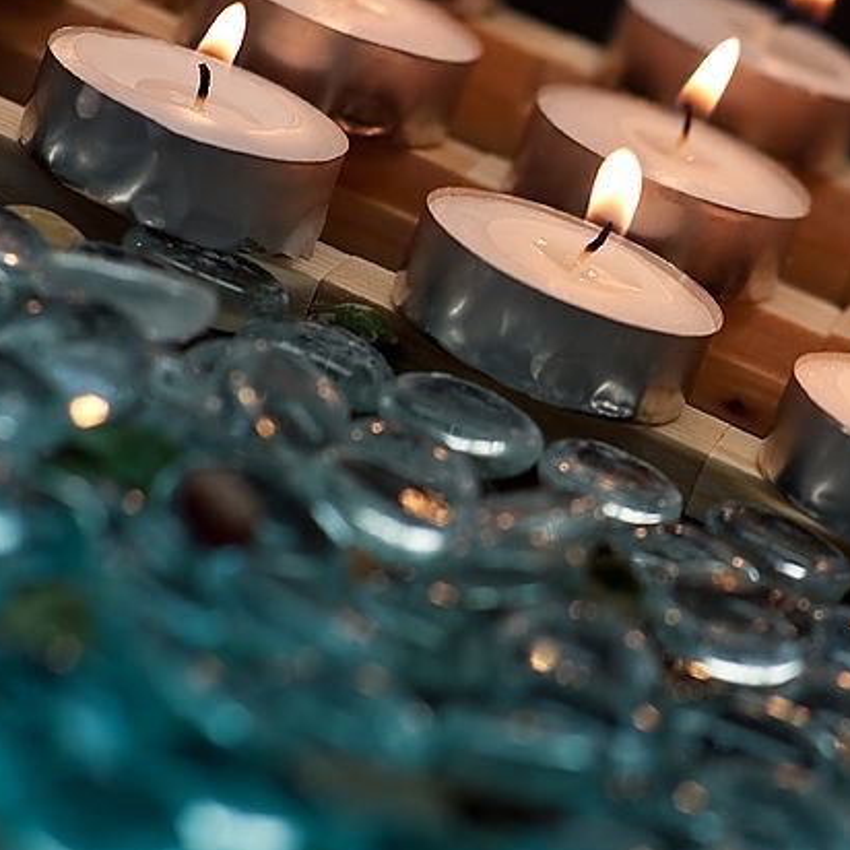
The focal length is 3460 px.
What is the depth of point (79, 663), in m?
0.319
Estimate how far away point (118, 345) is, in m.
0.355
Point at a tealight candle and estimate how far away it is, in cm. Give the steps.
Position in the image: (184, 137)
Edge pixels: (36, 83), (329, 194)
Size in the image = √((329 − 36)² + (194 − 83)²) = 313 px
Actual size ≈ 3.7 cm
Depth = focal length × actual size / size in the image = 3460 × 3.7 / 313 = 40.9 cm
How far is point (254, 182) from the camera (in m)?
0.409
